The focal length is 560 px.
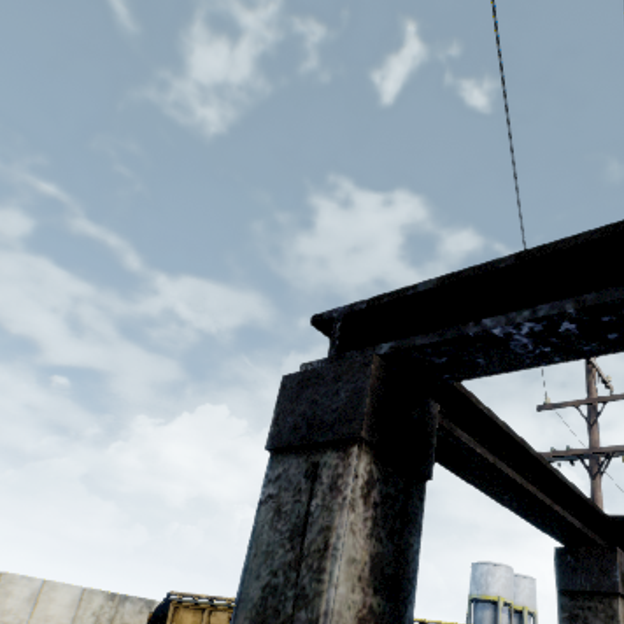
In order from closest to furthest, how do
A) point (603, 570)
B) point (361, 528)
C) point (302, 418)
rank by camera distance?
point (361, 528), point (302, 418), point (603, 570)

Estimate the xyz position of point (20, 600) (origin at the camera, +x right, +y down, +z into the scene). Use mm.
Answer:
(-7994, 8103, 16018)

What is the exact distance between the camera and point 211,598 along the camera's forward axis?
15063mm

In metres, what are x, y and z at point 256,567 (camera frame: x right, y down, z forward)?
(-0.13, 0.61, 1.31)

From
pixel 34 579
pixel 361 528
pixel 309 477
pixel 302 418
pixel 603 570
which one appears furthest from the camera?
pixel 34 579

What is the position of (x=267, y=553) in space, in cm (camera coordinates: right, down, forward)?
(-10, 58, 131)

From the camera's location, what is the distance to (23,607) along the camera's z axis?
16.0m

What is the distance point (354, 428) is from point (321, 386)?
0.64 ft

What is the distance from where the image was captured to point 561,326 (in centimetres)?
115

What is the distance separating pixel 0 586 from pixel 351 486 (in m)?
18.3

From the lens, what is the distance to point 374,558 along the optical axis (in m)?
1.23

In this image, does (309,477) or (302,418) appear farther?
(302,418)

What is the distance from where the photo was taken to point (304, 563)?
122cm

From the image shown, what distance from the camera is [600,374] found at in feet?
37.5

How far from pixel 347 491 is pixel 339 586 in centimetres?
20

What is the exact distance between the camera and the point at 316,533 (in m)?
1.24

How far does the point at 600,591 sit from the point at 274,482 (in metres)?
2.14

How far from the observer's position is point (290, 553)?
126 cm

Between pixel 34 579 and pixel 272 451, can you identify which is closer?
pixel 272 451

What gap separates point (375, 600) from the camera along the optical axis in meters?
1.20

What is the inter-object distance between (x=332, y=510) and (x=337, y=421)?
22cm

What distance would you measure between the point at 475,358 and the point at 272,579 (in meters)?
0.71
